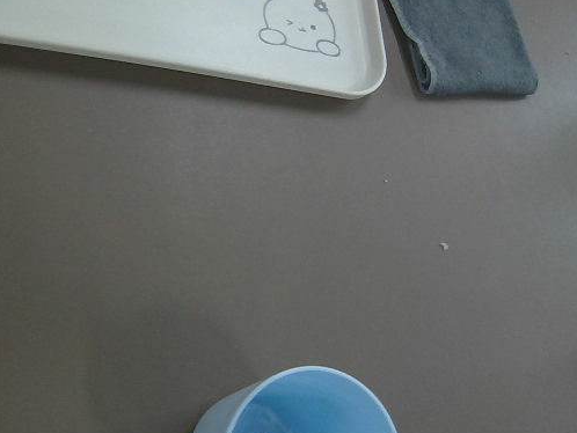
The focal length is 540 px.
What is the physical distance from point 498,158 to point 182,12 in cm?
25.1

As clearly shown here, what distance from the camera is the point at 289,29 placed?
0.361 meters

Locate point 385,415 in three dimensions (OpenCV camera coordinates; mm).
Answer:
(39, 80, 216)

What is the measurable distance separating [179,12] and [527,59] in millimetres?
287

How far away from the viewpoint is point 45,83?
28.3cm

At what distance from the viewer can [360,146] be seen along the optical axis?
1.176 ft

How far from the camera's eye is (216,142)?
0.314 m

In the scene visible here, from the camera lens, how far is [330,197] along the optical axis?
0.336 meters

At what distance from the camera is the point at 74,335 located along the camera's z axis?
252 millimetres

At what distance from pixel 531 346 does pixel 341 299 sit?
151 mm

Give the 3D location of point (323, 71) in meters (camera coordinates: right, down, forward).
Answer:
(0.024, -0.097, 0.363)

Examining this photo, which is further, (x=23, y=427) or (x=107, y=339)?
(x=107, y=339)

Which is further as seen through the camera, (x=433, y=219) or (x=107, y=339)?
(x=433, y=219)

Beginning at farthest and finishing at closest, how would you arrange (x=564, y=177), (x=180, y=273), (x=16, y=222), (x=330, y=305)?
1. (x=564, y=177)
2. (x=330, y=305)
3. (x=180, y=273)
4. (x=16, y=222)

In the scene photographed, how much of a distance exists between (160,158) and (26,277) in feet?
0.302

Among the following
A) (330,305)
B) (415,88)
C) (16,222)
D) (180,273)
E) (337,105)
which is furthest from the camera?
(415,88)

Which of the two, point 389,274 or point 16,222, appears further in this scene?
point 389,274

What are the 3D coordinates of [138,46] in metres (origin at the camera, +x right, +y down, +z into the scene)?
(-0.085, -0.097, 0.310)

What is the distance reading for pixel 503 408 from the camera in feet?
1.125

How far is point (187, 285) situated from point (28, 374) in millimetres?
84

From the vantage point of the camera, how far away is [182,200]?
0.295 meters

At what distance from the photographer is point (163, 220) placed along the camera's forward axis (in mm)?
287

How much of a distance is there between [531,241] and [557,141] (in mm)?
103
